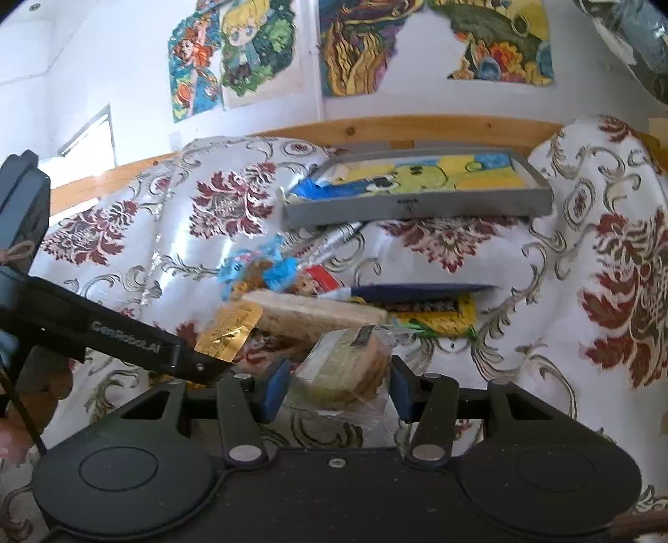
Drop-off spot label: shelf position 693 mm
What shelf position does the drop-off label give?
The label gives a shelf position of 693 mm.
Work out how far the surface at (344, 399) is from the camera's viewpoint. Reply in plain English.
Estimated at 12.0 cm.
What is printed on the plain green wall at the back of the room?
The wall is white, not green, and it has colourful pictures on it.
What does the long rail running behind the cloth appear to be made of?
Light-coloured wood
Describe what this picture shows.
A black gripper reaches toward a small pile of wrapped snacks and other items on a patterned cloth, with a shallow box behind them and colourful pictures on the wall above.
